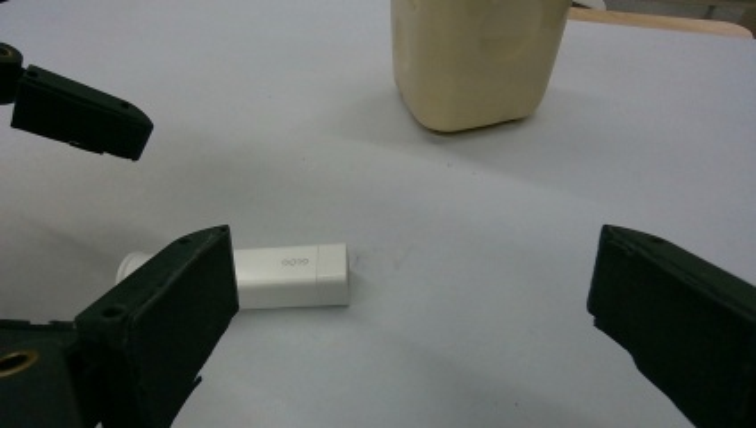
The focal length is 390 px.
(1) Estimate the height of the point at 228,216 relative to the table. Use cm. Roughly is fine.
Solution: 0 cm.
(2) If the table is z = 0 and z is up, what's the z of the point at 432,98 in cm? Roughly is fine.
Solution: 3 cm.
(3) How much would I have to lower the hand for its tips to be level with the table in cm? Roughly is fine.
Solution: 5 cm.
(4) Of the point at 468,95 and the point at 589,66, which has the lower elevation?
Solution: The point at 589,66.
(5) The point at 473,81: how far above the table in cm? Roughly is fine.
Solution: 4 cm.
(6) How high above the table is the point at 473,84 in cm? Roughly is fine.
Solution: 4 cm.
